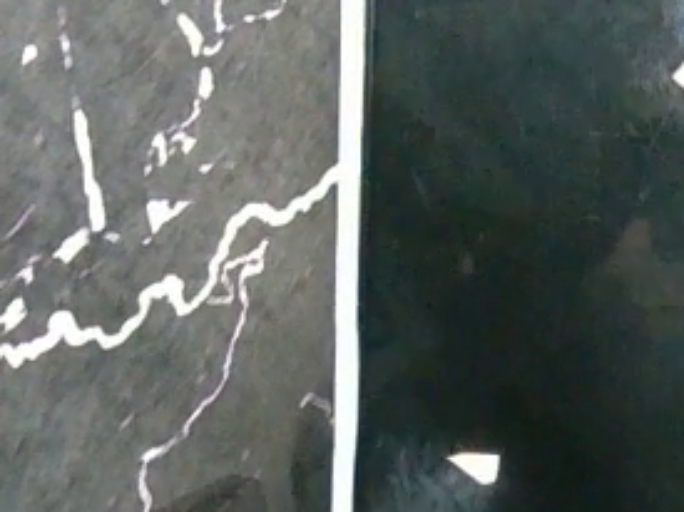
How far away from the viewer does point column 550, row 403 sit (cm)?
14 cm.

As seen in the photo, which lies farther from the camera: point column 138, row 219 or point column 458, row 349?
Point column 138, row 219.

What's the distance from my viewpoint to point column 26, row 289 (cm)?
18 cm.

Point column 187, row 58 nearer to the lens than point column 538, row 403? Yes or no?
No.

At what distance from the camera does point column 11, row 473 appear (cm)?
18 cm.

